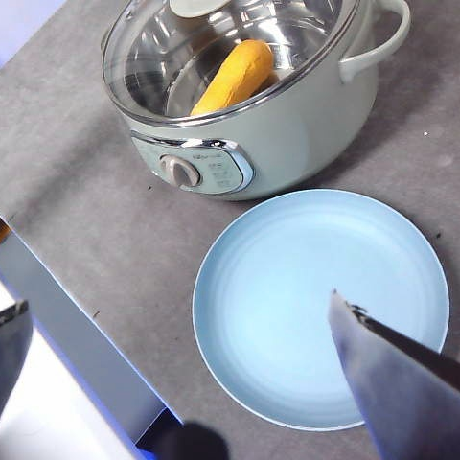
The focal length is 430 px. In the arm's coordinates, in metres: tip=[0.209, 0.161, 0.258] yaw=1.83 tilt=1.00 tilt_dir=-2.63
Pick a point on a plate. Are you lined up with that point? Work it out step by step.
Plate: pixel (321, 307)
Going straight down, the gripper lands at: (296, 429)
Gap right in the picture ≈ 0.032 m
Gap up in the picture ≈ 0.093 m
Picture right, in the arm's axes = (cos(yaw), sin(yaw)) = (cos(1.83), sin(1.83)) = (-0.256, 0.967)
Picture up, in the arm's axes = (-sin(yaw), cos(yaw)) = (-0.967, -0.256)
Move = gap right × picture right + gap up × picture up = 0.032 × (-0.256, 0.967) + 0.093 × (-0.967, -0.256) = (-0.098, 0.007) m
Target = tip + move = (0.209, 0.161) + (-0.098, 0.007) = (0.111, 0.168) m
Distance to move = √((-0.098)² + 0.007²) = 0.098 m
Lined up (within 0.02 m)? 0.098 ≥ 0.02, so no
